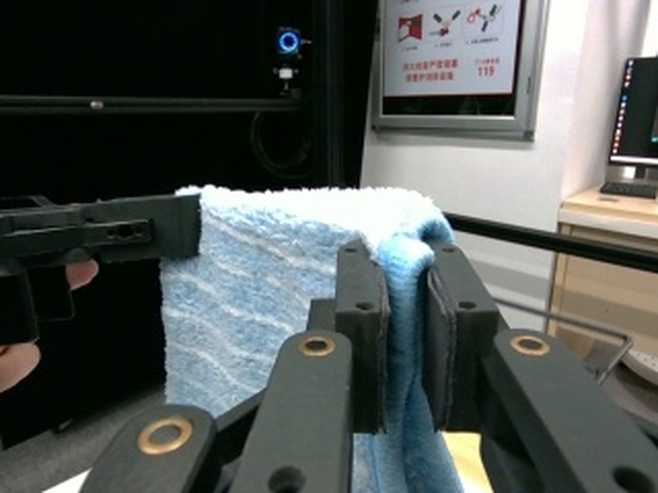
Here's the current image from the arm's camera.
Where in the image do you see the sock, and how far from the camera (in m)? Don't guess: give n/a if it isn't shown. n/a
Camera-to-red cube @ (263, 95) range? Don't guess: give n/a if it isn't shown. n/a
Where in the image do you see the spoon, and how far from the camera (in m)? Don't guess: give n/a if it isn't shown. n/a
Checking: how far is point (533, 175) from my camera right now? 1.32 meters
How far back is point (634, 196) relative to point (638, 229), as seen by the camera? 0.18 meters
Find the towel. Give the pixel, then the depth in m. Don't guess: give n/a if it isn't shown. (249, 278), 0.16 meters
